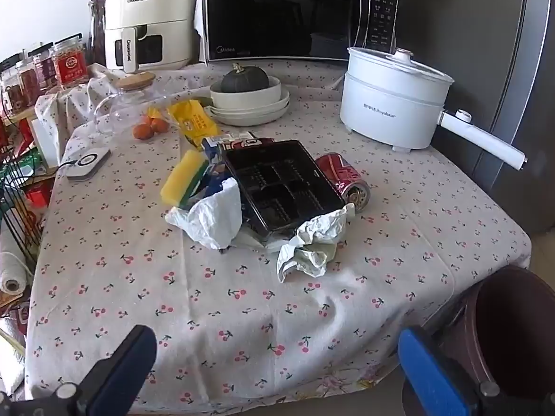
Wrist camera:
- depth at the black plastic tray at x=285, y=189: 32.7 cm
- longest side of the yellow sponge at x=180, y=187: 6.6 cm
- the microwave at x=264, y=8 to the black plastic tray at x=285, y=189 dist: 46.5 cm
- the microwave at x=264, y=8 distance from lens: 46.4 cm
